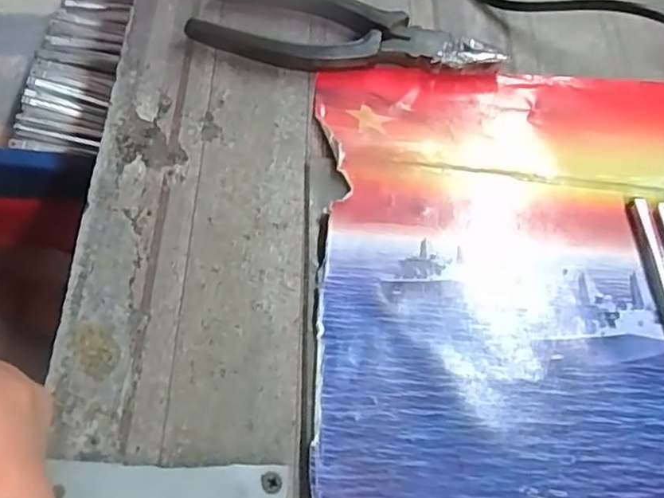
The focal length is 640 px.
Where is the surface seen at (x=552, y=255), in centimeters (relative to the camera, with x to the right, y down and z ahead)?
(10.0, 0.1, 30.7)

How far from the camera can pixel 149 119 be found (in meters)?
0.314

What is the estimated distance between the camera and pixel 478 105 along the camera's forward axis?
34.0 centimetres

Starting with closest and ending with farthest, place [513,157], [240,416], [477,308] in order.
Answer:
[240,416] < [477,308] < [513,157]

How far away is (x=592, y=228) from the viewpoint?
314 mm

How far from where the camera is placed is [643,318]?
299 mm

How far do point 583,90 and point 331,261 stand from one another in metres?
0.175

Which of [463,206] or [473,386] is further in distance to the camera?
[463,206]

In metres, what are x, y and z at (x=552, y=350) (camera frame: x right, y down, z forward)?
(0.093, 0.041, 0.288)

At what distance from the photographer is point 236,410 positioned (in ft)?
0.865

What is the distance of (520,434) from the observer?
0.272m

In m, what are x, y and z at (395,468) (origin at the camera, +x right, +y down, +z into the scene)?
(0.023, 0.082, 0.260)

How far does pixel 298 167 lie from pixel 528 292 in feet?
0.394

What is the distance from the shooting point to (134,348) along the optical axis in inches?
10.54

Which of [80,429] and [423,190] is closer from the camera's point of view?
[80,429]

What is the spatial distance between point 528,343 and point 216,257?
0.140 metres

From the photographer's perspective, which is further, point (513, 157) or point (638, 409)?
point (513, 157)

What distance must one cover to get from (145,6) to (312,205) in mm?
160

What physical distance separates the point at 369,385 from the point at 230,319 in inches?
2.52

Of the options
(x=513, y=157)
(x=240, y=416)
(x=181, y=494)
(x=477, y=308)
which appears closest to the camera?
(x=181, y=494)

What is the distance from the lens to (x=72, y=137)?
422mm

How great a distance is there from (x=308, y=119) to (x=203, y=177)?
6.4 cm

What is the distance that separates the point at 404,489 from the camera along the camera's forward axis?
258 mm
